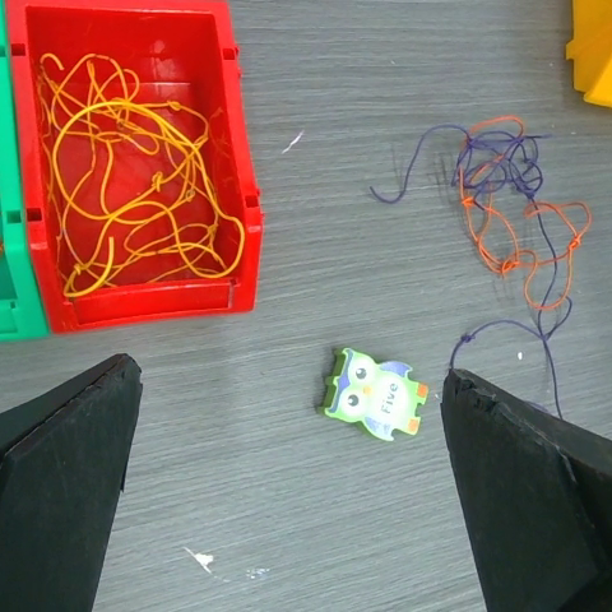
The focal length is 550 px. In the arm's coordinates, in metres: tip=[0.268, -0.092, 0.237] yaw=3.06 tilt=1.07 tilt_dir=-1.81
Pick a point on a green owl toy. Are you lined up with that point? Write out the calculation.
Green owl toy: at (374, 398)
Spot straight below the gripper: (204, 393)
Gap right in the image ≈ 0.114 m
Gap up in the image ≈ -0.003 m
Image right, in the arm's axes = (cos(yaw), sin(yaw)) = (cos(3.06), sin(3.06)) = (-0.997, 0.082)
Image up, in the arm's axes = (-sin(yaw), cos(yaw)) = (-0.082, -0.997)
Move = gap right × image right + gap up × image up = 0.114 × (-0.997, 0.082) + (-0.003) × (-0.082, -0.997) = (-0.113, 0.012) m
Target = tip + move = (0.268, -0.092) + (-0.113, 0.012) = (0.155, -0.080) m
Length of the move = √((-0.113)² + 0.012²) = 0.114 m
Lined up (within 0.02 m)? 0.114 ≥ 0.02, so no
